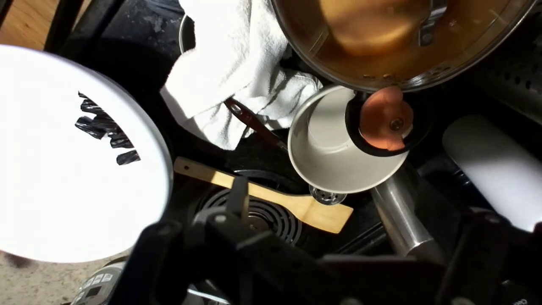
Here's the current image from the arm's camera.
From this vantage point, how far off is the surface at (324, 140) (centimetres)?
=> 46.7
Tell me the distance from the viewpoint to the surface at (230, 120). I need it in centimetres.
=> 41.7
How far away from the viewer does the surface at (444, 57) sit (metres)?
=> 0.321
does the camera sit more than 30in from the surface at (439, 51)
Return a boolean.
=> False
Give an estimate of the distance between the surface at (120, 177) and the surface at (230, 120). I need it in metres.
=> 0.217
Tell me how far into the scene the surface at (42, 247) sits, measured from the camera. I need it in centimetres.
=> 43.4
